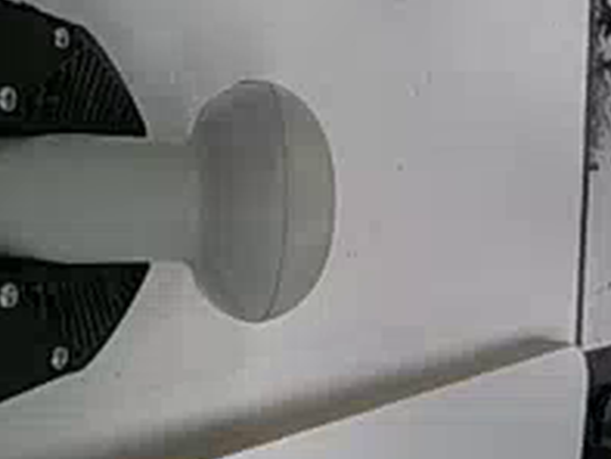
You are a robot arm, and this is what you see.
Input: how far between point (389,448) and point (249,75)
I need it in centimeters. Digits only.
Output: 18.3
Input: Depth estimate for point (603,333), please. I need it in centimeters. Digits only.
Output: 235.1
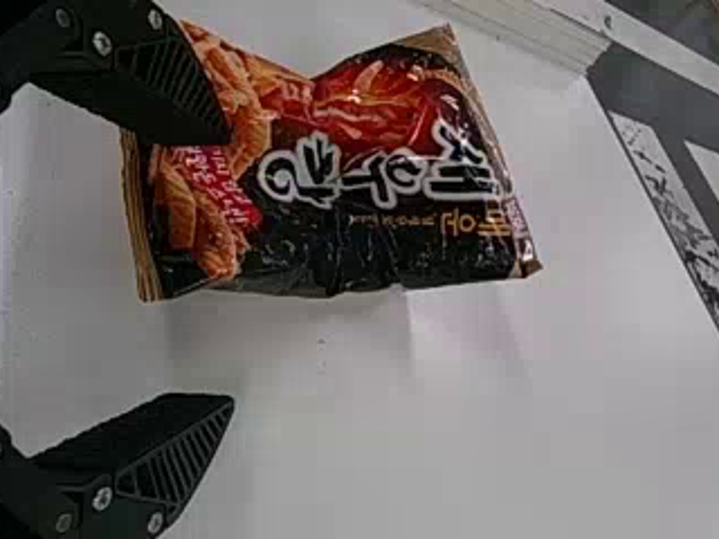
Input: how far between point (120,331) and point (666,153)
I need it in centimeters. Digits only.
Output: 303.7
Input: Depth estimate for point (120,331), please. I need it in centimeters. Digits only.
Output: 21.2
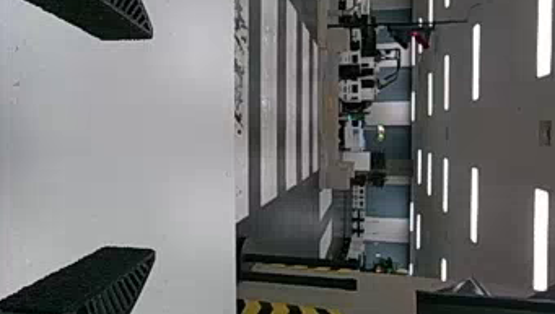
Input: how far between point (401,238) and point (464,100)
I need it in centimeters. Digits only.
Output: 628.2
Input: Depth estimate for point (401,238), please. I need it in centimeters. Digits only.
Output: 1155.6
